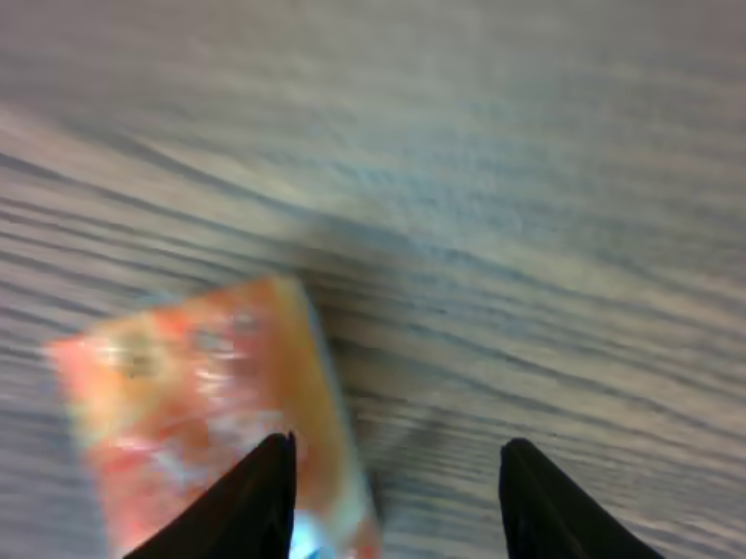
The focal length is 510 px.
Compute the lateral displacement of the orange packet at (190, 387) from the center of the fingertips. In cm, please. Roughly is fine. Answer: left 4 cm
